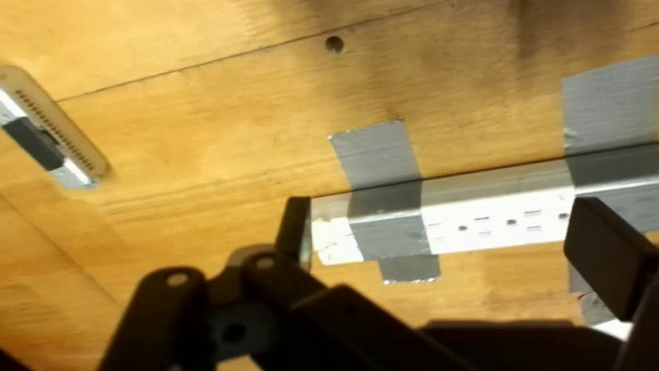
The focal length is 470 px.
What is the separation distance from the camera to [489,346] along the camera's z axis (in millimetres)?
85

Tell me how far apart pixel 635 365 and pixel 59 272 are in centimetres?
47.0

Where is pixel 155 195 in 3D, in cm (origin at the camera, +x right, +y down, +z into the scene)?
(-12.6, 0.8, 34.6)

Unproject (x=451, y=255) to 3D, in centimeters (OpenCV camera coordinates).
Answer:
(9.1, 5.2, 34.0)

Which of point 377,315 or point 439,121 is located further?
point 439,121

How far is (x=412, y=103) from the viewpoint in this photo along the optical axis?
261 millimetres

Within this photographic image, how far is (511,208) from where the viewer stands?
0.868 feet

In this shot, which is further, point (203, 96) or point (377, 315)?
point (203, 96)

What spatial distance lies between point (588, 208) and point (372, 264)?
0.753 ft

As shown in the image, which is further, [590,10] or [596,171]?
[596,171]

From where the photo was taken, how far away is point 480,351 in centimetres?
8.4

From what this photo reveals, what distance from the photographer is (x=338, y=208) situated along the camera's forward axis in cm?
30.2

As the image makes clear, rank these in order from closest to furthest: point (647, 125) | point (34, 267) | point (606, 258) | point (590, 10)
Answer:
point (606, 258) → point (590, 10) → point (647, 125) → point (34, 267)

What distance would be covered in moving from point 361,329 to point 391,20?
7.35 inches

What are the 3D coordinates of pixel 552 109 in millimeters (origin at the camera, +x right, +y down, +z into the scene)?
(122, -42, 250)

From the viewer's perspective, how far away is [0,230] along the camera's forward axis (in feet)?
1.328

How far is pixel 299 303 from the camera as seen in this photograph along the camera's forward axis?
9.2 cm

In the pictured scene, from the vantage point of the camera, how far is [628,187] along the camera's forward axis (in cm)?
24.0

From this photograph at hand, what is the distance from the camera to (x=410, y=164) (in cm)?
28.9

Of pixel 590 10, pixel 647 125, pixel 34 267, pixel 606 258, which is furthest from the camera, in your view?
pixel 34 267

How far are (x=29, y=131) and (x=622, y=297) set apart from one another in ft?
1.075

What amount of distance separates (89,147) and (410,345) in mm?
305

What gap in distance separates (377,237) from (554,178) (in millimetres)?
111
